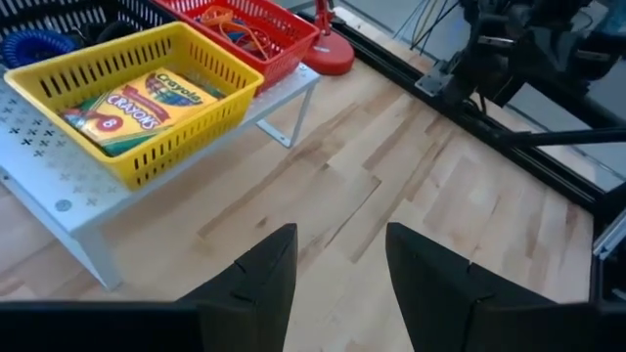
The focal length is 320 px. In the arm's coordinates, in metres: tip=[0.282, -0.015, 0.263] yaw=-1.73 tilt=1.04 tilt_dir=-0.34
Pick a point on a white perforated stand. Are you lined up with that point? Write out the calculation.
White perforated stand: pixel (68, 191)
Spot straight below the gripper: below the image
Offset right in the image: about -0.163 m
Offset up in the image: about 0.085 m
Image right, in the arm's axes = (cos(yaw), sin(yaw)) = (cos(-1.73), sin(-1.73)) = (-0.159, -0.987)
Image up, in the arm's axes = (-sin(yaw), cos(yaw)) = (0.987, -0.159)
Move = offset right * image right + offset up * image up = -0.163 * (-0.159, -0.987) + 0.085 * (0.987, -0.159) = (0.110, 0.147) m
Goal = tip + move = (0.282, -0.015) + (0.110, 0.147) = (0.392, 0.132) m
Distance to move = sqrt(0.110^2 + 0.147^2) = 0.184 m
Lined up (within 0.02 m)? 0.184 >= 0.02, so no
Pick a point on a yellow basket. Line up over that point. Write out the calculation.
Yellow basket: pixel (57, 82)
Spot straight below the gripper: below the image
Offset right in the image: about -0.188 m
Offset up in the image: about 0.154 m
Image right, in the arm's axes = (cos(yaw), sin(yaw)) = (cos(-1.73), sin(-1.73)) = (-0.159, -0.987)
Image up, in the arm's axes = (-sin(yaw), cos(yaw)) = (0.987, -0.159)
Move = offset right * image right + offset up * image up = -0.188 * (-0.159, -0.987) + 0.154 * (0.987, -0.159) = (0.182, 0.161) m
Goal = tip + move = (0.282, -0.015) + (0.182, 0.161) = (0.464, 0.146) m
Distance to move = sqrt(0.182^2 + 0.161^2) = 0.243 m
Lined up to begin with (within 0.02 m)? 0.243 >= 0.02, so no
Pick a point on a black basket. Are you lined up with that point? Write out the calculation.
Black basket: pixel (26, 16)
Spot straight below the gripper: below the image
Offset right in the image: about -0.257 m
Offset up in the image: about 0.247 m
Image right, in the arm's axes = (cos(yaw), sin(yaw)) = (cos(-1.73), sin(-1.73)) = (-0.159, -0.987)
Image up, in the arm's axes = (-sin(yaw), cos(yaw)) = (0.987, -0.159)
Move = offset right * image right + offset up * image up = -0.257 * (-0.159, -0.987) + 0.247 * (0.987, -0.159) = (0.285, 0.214) m
Goal = tip + move = (0.282, -0.015) + (0.285, 0.214) = (0.567, 0.199) m
Distance to move = sqrt(0.285^2 + 0.214^2) = 0.356 m
Lined up (within 0.02 m)? 0.356 >= 0.02, so no
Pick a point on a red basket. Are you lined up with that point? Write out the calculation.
Red basket: pixel (291, 33)
Spot straight below the gripper: below the image
Offset right in the image: about -0.011 m
Offset up in the image: about 0.320 m
Image right, in the arm's axes = (cos(yaw), sin(yaw)) = (cos(-1.73), sin(-1.73)) = (-0.159, -0.987)
Image up, in the arm's axes = (-sin(yaw), cos(yaw)) = (0.987, -0.159)
Move = offset right * image right + offset up * image up = -0.011 * (-0.159, -0.987) + 0.320 * (0.987, -0.159) = (0.318, -0.040) m
Goal = tip + move = (0.282, -0.015) + (0.318, -0.040) = (0.600, -0.055) m
Distance to move = sqrt(0.318^2 + (-0.040)^2) = 0.321 m
Lined up (within 0.02 m)? 0.321 >= 0.02, so no
